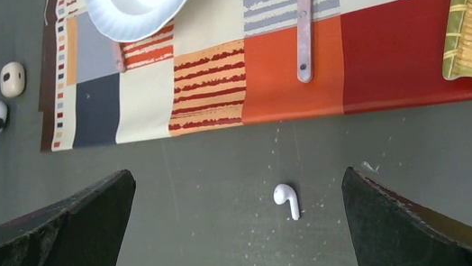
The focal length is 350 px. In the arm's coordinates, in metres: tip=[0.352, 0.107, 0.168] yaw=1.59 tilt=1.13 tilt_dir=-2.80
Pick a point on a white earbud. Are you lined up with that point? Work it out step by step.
White earbud: pixel (284, 193)
Spot straight below the gripper: (345, 181)
Offset right in the image ≈ -0.049 m
Offset up in the image ≈ -0.010 m
Image right, in the arm's axes = (cos(yaw), sin(yaw)) = (cos(1.59), sin(1.59)) = (-0.019, 1.000)
Image up, in the arm's axes = (-sin(yaw), cos(yaw)) = (-1.000, -0.019)
Move = offset right × image right + offset up × image up = -0.049 × (-0.019, 1.000) + (-0.010) × (-1.000, -0.019) = (0.011, -0.049) m
Goal = tip + move = (0.352, 0.107) + (0.011, -0.049) = (0.363, 0.058) m
Distance to move = √(0.011² + (-0.049)²) = 0.050 m
Lined up (within 0.02 m)? 0.050 ≥ 0.02, so no
